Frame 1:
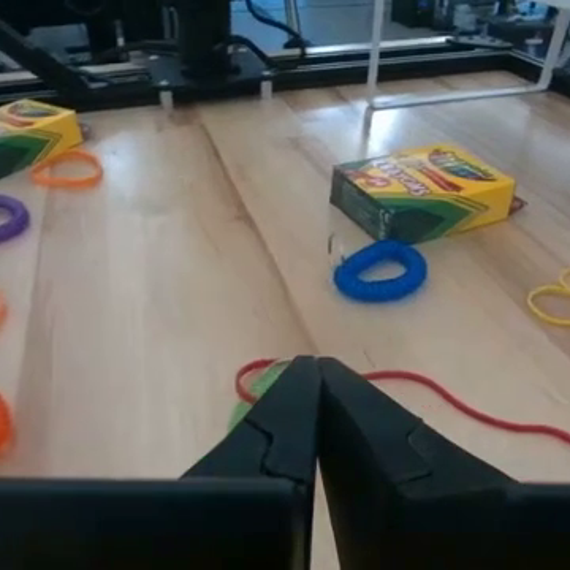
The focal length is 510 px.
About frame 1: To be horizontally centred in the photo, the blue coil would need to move left.
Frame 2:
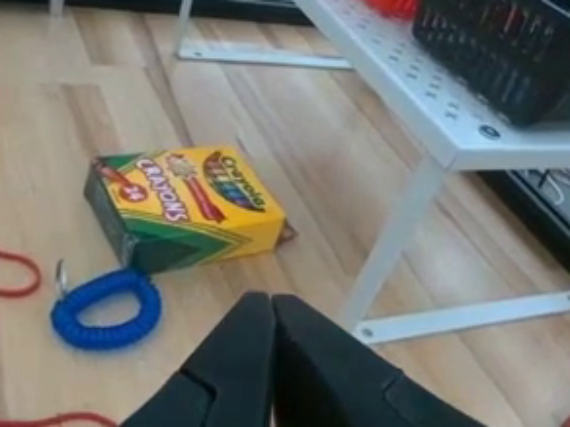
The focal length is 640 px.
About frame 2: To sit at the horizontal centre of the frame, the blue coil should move right.
